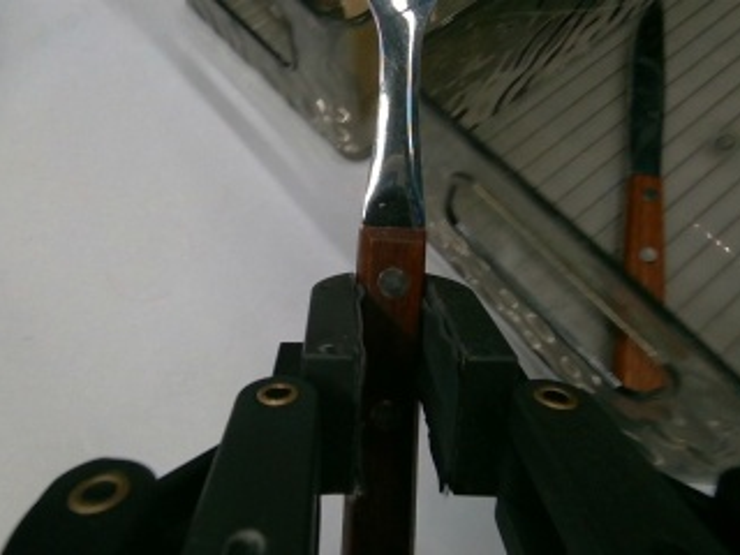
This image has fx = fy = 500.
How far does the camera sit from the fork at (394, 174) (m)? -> Approx. 0.093 m.
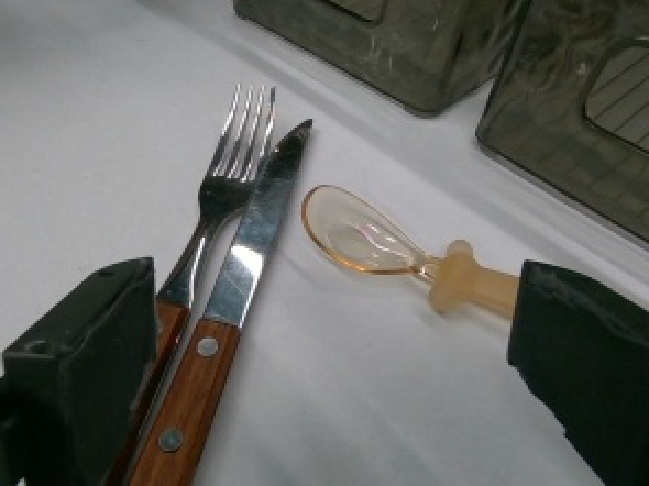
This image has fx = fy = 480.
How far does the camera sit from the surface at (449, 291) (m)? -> Approx. 0.154 m.
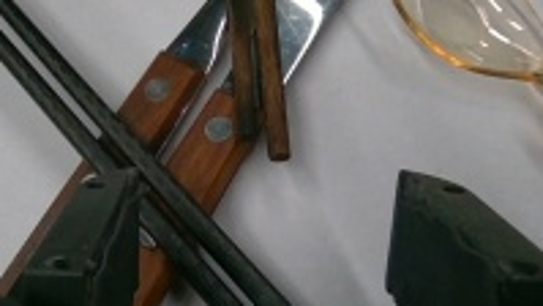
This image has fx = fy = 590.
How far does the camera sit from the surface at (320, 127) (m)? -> Approx. 0.139 m.
